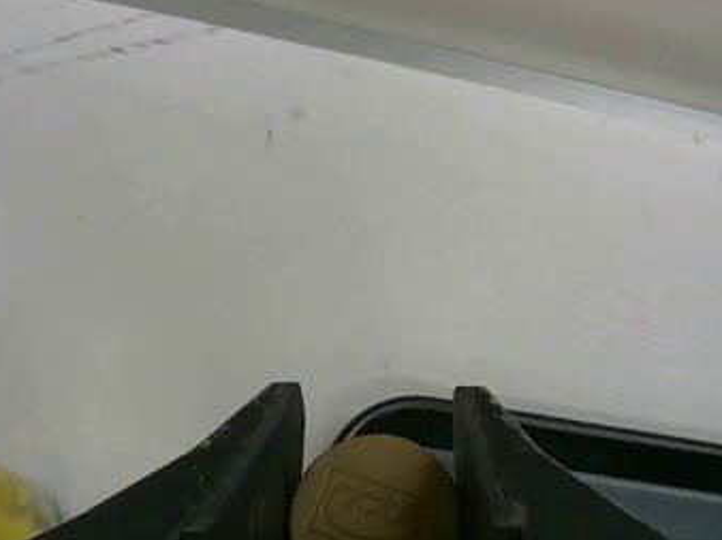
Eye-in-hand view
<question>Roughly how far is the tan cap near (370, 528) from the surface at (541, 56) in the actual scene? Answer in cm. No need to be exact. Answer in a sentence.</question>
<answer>The distance is about 39 centimetres.</answer>
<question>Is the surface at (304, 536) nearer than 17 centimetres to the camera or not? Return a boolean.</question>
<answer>True</answer>
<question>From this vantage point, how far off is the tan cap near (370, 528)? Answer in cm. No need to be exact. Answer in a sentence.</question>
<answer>I'd estimate 12 centimetres.</answer>
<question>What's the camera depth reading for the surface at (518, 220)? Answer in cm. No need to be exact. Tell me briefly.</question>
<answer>41 centimetres, roughly.</answer>
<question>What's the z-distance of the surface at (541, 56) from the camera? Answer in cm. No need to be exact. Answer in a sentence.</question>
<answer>It's 46 centimetres away.</answer>
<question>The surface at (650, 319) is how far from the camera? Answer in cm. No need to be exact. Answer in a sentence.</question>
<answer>That's 39 centimetres.</answer>
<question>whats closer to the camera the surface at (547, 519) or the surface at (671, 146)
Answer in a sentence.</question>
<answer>It's the surface at (547, 519).</answer>
